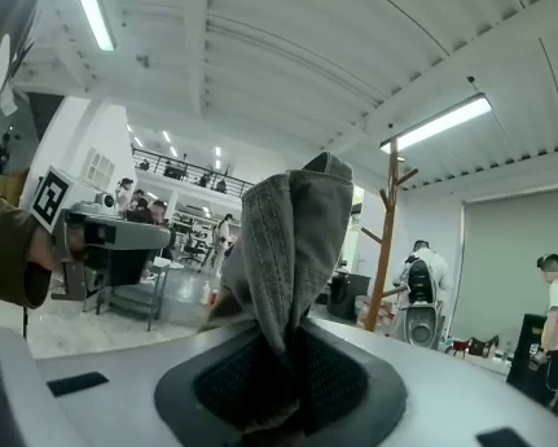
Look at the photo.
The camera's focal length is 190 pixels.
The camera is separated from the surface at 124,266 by 0.8 ft.
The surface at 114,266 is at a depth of 0.7 ft.
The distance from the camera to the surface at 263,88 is 6.5 ft.
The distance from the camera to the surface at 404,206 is 11.5 ft.
